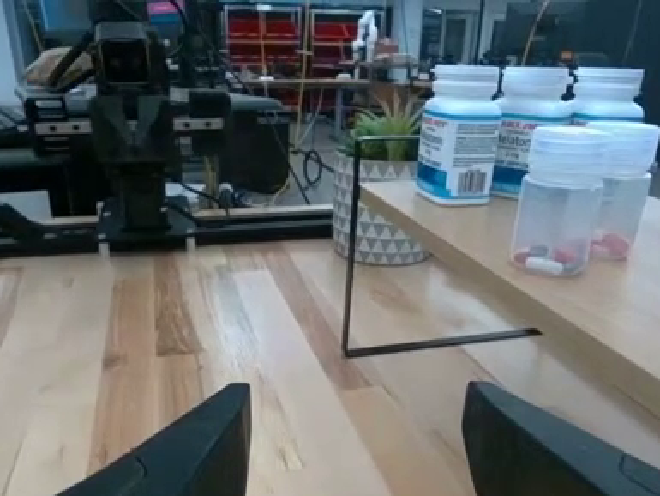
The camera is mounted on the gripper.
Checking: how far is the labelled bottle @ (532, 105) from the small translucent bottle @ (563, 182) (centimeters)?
Approx. 15.4 cm.

